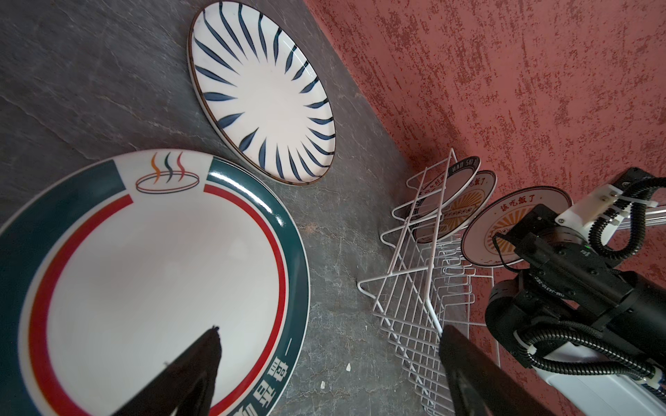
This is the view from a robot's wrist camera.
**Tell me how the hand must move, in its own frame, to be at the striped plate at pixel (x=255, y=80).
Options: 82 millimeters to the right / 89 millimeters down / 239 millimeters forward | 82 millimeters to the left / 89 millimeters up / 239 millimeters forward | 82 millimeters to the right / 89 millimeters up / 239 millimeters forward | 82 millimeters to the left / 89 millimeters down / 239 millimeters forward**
82 millimeters to the left / 89 millimeters up / 239 millimeters forward

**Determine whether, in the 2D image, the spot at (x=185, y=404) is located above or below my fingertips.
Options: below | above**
below

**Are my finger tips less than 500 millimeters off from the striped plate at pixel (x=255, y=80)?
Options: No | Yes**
Yes

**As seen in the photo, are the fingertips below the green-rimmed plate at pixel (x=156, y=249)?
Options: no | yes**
yes

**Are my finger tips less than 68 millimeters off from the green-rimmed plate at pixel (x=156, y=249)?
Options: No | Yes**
No

